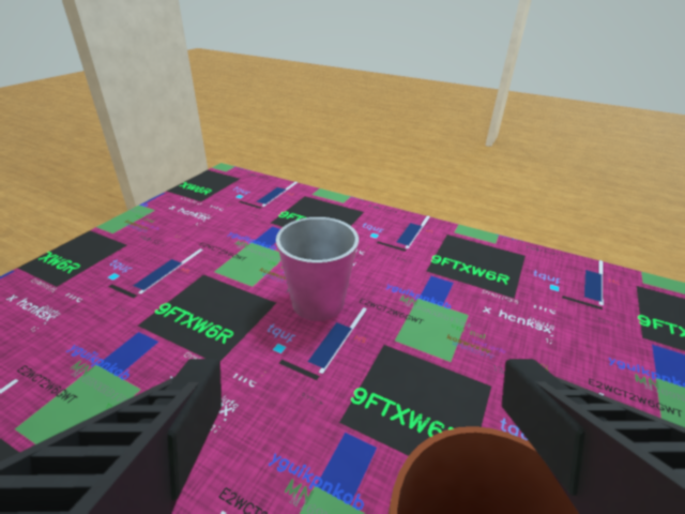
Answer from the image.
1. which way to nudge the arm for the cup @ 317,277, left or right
left
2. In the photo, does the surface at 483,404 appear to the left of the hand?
nope
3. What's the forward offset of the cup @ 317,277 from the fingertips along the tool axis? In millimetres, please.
262 millimetres
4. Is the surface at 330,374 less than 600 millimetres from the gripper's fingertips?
yep
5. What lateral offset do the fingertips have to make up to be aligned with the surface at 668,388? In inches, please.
right 11.2 inches
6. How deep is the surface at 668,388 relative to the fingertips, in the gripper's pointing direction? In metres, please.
0.223 metres
